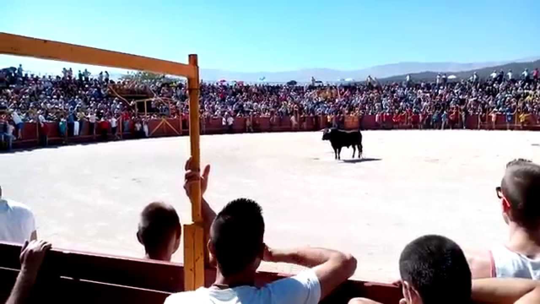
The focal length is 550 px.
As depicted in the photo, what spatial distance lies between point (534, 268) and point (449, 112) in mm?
33798

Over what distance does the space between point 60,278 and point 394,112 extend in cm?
3513

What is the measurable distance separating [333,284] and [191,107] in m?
0.99

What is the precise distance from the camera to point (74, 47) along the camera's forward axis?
1.87 m

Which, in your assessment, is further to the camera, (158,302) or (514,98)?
(514,98)

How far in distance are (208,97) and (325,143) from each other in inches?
814

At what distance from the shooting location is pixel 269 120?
34.7 metres

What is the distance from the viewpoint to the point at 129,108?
110 feet

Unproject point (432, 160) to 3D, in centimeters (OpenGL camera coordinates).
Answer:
(461, -23, -1562)

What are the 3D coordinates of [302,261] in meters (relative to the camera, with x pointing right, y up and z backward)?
(0.13, -0.44, -2.21)

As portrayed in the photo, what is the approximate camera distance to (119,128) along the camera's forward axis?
28797mm

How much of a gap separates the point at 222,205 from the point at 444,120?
88.4 feet

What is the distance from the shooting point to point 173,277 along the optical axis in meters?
2.34

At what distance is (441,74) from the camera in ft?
194

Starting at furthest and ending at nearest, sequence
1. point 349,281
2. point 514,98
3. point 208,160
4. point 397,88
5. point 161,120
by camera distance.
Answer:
point 397,88 → point 514,98 → point 161,120 → point 208,160 → point 349,281

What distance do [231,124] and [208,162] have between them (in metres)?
18.3

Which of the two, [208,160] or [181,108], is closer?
[208,160]

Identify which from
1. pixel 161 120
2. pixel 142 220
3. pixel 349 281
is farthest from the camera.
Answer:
pixel 161 120

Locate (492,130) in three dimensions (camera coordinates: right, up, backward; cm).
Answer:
(1294, 126, -3200)

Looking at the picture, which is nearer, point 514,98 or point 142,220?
point 142,220

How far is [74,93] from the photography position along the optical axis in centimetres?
3484

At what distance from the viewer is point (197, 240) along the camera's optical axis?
7.55 ft

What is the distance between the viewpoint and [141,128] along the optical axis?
29.5 meters
